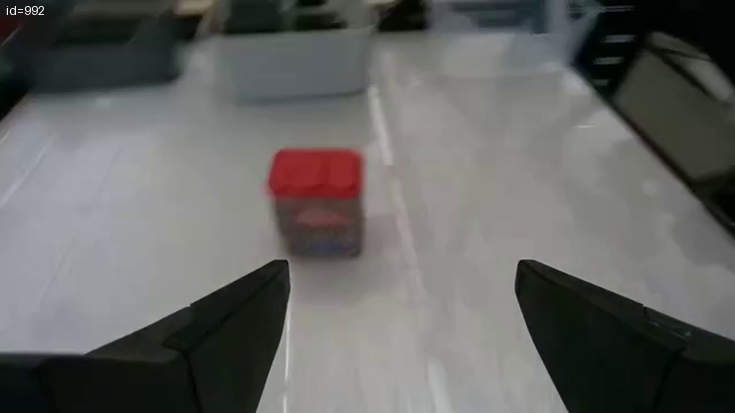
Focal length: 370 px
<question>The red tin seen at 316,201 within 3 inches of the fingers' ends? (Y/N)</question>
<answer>N</answer>
